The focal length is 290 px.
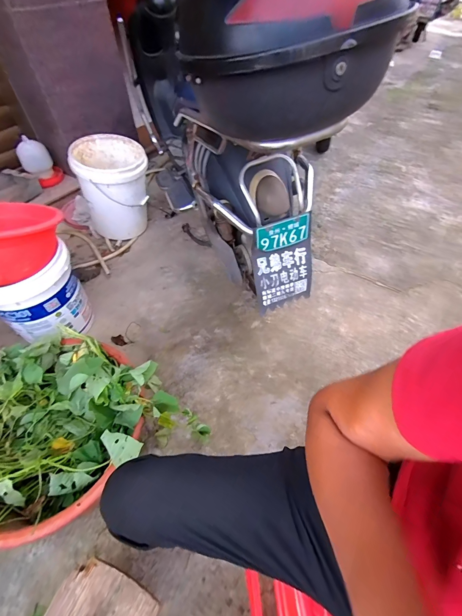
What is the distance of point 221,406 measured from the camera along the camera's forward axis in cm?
102.8

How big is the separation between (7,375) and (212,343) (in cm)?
65.8

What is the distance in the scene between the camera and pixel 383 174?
2085mm

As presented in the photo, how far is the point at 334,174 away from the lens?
2057 mm

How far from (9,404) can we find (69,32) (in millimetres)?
1544

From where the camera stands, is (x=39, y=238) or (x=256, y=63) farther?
(x=39, y=238)

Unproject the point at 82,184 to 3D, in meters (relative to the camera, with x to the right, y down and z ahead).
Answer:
(-0.650, -0.543, 1.289)

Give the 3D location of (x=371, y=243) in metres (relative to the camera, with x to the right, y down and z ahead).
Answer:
(0.757, -0.346, 1.586)

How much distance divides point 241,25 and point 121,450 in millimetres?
793

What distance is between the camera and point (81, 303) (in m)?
1.113

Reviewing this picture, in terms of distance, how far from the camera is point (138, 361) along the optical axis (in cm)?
112.3

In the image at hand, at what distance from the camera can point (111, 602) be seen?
1.605 feet

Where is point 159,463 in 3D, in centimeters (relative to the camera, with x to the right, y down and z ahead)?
(-11.3, 24.6, 46.5)

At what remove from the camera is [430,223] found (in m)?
1.785

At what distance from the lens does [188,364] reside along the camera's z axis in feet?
3.679

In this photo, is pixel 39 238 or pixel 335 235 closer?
pixel 39 238

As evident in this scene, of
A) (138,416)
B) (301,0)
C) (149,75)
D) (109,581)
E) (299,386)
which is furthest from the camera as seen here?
(149,75)

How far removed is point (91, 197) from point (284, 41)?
3.903 ft

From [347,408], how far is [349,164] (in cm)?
228.4

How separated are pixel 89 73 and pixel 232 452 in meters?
1.791

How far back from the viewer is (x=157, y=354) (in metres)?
1.147

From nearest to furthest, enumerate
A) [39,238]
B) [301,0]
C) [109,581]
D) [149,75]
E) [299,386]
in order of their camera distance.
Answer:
[301,0]
[109,581]
[39,238]
[299,386]
[149,75]

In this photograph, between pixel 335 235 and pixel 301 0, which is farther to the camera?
pixel 335 235
